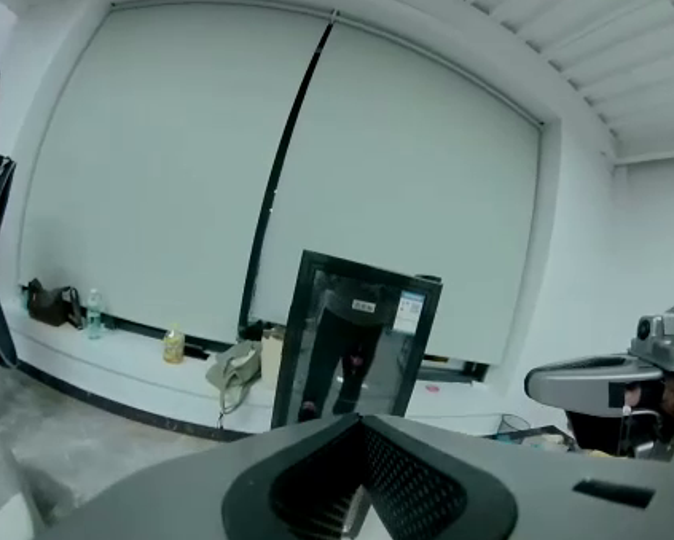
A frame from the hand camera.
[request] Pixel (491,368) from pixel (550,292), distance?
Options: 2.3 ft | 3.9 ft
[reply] 2.3 ft
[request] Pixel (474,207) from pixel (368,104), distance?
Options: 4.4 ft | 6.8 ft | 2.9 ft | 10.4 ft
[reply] 2.9 ft
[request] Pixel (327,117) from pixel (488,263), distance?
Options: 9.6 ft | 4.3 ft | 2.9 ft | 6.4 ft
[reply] 4.3 ft
